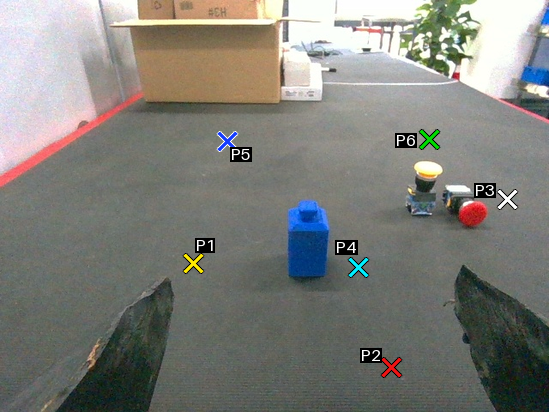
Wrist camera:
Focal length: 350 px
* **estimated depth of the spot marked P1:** 44.8cm
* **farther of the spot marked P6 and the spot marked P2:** the spot marked P6
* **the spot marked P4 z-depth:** 43.9cm
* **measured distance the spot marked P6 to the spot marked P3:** 31.8cm
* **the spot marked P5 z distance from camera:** 84.3cm
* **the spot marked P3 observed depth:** 58.4cm
